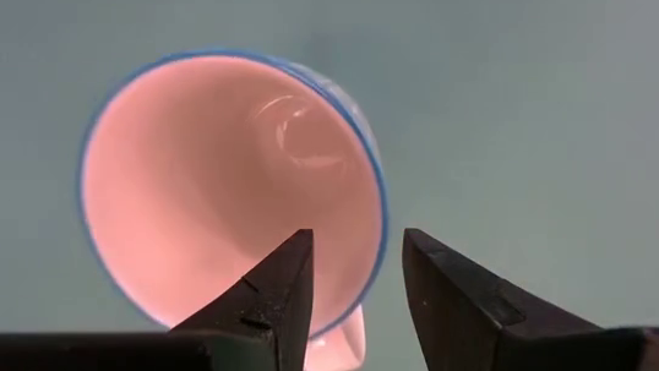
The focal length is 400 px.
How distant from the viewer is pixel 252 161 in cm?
15.9

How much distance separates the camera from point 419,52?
0.623 feet

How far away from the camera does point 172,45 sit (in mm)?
202

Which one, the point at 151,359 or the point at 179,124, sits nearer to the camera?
the point at 151,359

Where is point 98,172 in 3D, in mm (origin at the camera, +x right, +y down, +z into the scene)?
(-62, -4, 107)

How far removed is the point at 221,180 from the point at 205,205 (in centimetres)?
1.1

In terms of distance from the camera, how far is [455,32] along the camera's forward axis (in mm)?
186

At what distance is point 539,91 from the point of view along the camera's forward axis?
188mm

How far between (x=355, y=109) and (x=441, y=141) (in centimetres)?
4.6

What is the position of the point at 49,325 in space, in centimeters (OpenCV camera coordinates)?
(-18.3, 9.1, 25.8)

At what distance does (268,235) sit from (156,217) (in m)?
0.04

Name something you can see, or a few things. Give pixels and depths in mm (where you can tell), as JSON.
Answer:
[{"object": "handle", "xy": [338, 347]}, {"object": "white mug", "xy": [228, 185], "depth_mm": 146}]

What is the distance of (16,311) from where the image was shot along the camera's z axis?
0.26 meters

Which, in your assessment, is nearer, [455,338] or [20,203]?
[455,338]

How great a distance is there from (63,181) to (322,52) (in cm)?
16.8

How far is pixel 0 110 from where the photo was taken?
0.730 ft

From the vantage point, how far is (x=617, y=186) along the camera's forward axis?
19.5 centimetres
